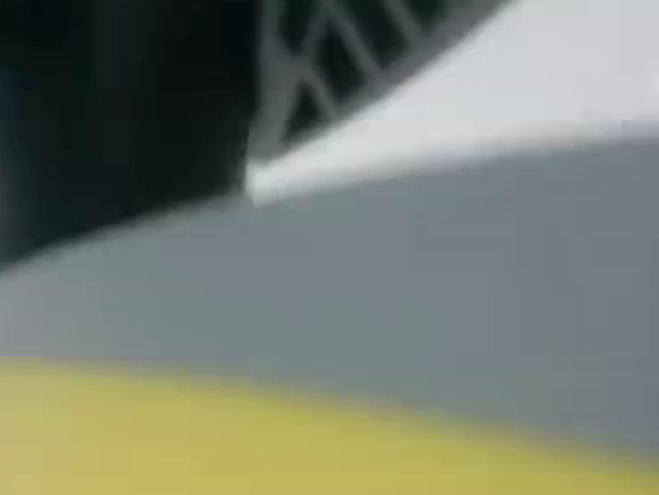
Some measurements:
What's the depth to the black sleeve @ column 107, row 76?
=> Approximately 8.1 cm.
What's the as-the-crow-flies distance from the surface at column 161, row 34 to the black sleeve @ column 107, row 76?
=> Somewhere around 0.7 cm.
whats closer to the camera the surface at column 119, row 58 or the surface at column 527, row 41
=> The surface at column 119, row 58 is closer to the camera.
What distance is the surface at column 165, row 82 from the camera at?
=> That's 8.2 cm.
Give an estimate of the distance between the surface at column 119, row 58 and the surface at column 347, row 13.
=> It's about 2.2 cm.
Is the surface at column 606, row 28 nearer than 80 cm to the camera or not? Yes or no?
=> yes
how far apart the surface at column 56, row 205 and the surface at column 165, row 82
=> Straight line: 1.6 cm.
Distance between the surface at column 527, row 41 and the surface at column 606, row 28 please
=> Looks like 3.5 cm.
